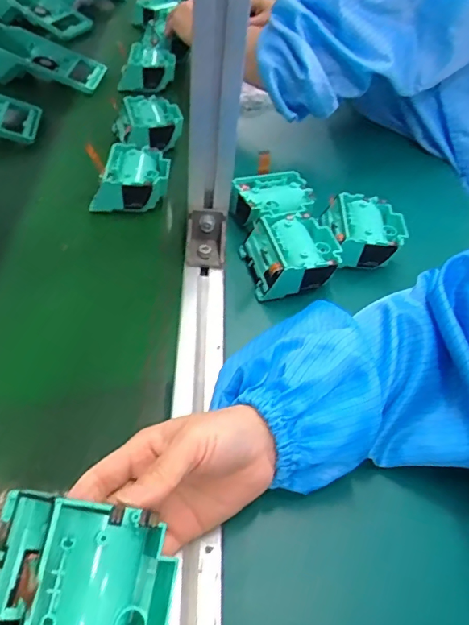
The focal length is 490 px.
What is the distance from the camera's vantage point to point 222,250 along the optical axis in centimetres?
47.0

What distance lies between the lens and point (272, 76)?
535 millimetres

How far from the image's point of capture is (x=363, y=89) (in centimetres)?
53.3

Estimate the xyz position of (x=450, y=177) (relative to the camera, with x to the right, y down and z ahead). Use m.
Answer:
(0.289, -0.181, 0.652)

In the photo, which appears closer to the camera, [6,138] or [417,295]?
[417,295]

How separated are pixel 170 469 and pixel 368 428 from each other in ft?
0.425

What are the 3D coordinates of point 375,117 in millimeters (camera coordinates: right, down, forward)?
(193, -265, 663)

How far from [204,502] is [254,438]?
0.158 feet

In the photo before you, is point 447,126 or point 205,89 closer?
point 205,89

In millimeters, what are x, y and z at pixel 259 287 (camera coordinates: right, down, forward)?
(22, -23, 443)

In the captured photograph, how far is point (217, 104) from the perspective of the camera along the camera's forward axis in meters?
0.407

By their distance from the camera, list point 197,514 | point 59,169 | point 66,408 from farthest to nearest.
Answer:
point 59,169 > point 66,408 > point 197,514

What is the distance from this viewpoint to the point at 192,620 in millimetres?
275

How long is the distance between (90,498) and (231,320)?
0.682 feet

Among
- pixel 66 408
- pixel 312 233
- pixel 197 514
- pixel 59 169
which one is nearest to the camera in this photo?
pixel 197 514

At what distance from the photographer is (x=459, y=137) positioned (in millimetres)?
622

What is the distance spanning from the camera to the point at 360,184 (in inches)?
27.31

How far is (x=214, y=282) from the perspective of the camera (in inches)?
17.86

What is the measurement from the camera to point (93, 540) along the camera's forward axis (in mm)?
219

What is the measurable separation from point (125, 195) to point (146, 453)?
1.004ft

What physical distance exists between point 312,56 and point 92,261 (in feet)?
1.021

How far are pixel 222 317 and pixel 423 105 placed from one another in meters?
0.388

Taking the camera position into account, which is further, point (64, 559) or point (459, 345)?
point (459, 345)
